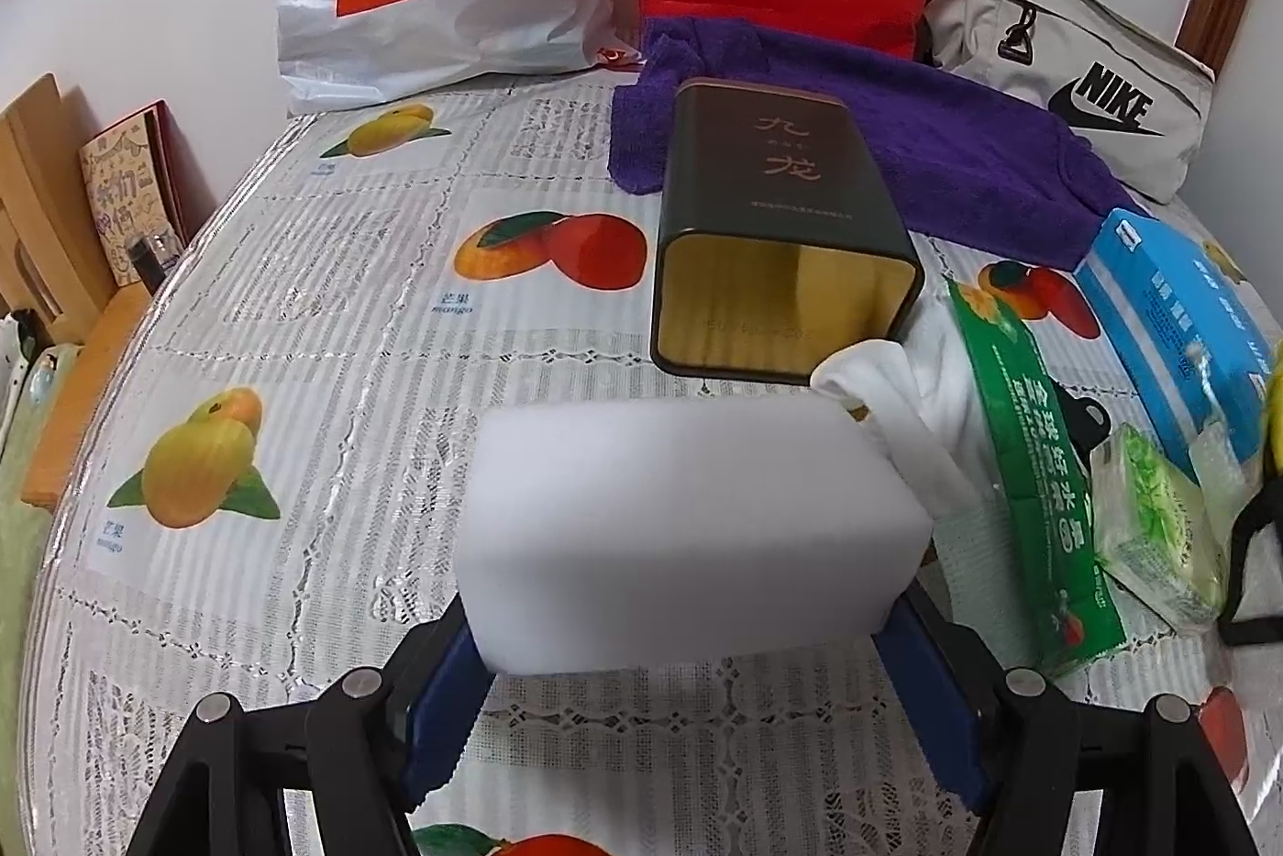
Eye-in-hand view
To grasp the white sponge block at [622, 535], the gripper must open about 4.8 cm.
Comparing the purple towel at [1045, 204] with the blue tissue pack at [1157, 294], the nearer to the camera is the blue tissue pack.
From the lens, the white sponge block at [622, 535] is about 8.2 cm away.
